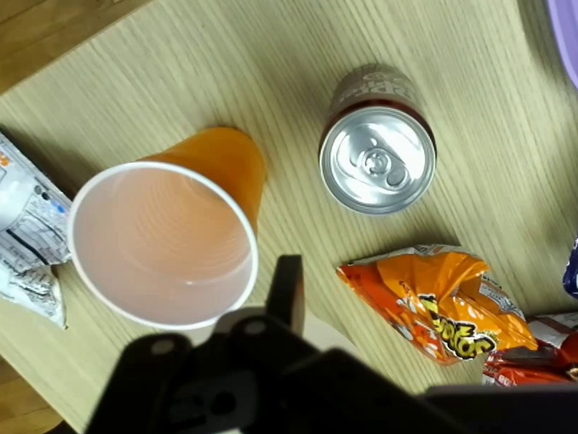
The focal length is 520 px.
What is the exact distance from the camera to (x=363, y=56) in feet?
1.05

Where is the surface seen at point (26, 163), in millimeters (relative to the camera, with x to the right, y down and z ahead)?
(-170, -35, 361)

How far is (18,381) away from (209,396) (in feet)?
5.40

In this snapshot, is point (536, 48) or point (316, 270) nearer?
point (536, 48)

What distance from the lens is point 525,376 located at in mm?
337

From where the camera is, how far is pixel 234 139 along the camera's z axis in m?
0.33

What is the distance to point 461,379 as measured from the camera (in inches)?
16.46

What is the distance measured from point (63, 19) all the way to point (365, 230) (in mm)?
952

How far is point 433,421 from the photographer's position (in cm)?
7.5

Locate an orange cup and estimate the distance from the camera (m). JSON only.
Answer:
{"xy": [169, 242], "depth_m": 0.322}

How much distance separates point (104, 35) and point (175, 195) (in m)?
0.11

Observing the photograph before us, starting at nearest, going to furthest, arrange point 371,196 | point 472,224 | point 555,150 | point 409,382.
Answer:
1. point 371,196
2. point 555,150
3. point 472,224
4. point 409,382

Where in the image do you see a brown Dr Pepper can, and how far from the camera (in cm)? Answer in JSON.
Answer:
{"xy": [377, 155], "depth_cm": 23.9}

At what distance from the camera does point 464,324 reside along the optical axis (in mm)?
330

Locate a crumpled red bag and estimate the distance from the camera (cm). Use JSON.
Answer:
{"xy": [562, 352], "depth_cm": 32.2}

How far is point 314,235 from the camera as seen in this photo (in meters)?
0.38

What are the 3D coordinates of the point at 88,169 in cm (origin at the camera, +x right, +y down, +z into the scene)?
(-13.9, -3.3, 38.3)

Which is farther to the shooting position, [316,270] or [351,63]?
[316,270]

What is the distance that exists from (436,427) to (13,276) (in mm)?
336

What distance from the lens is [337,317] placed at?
0.41 m
